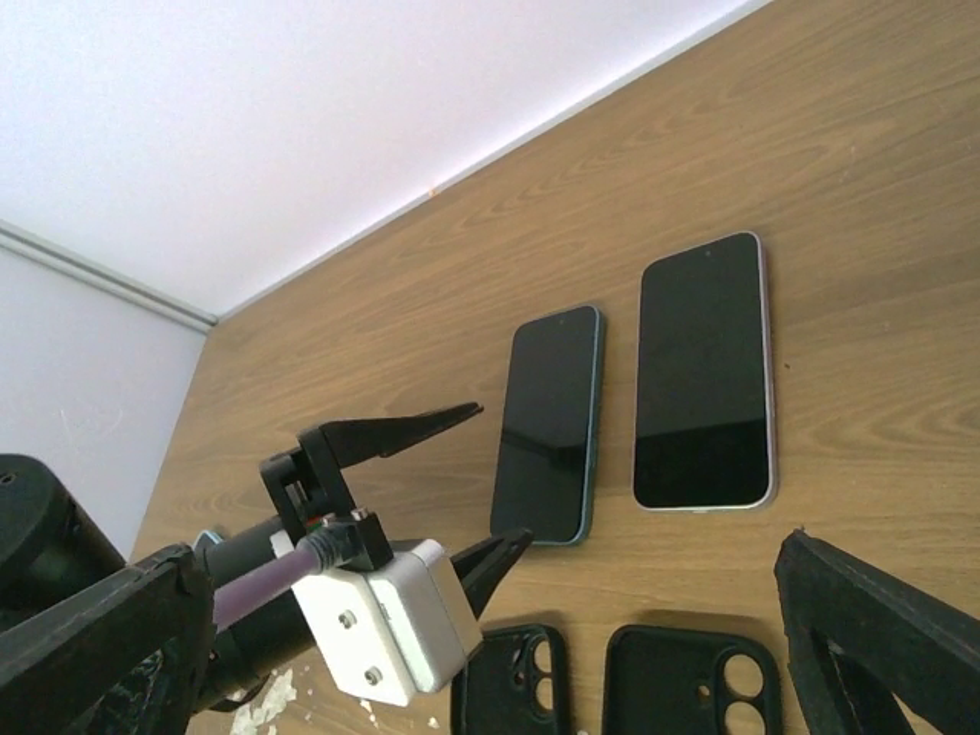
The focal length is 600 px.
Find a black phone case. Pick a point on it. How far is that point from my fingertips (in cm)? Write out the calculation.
Where the fingertips would meet: at (495, 575), depth: about 9.6 cm
Black phone case: at (662, 669), depth: about 26.5 cm
Forward = object depth - fingertip depth = 26.5 - 9.6 = 16.9 cm
Right of the fingertips: about 7.5 cm
Down from the fingertips: about 10.1 cm
Total distance = sqrt(forward^2 + right^2 + down^2) = sqrt(16.9^2 + 7.5^2 + 10.1^2) = 21.1 cm
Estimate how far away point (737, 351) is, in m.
0.295
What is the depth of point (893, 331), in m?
0.256
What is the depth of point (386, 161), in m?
0.600
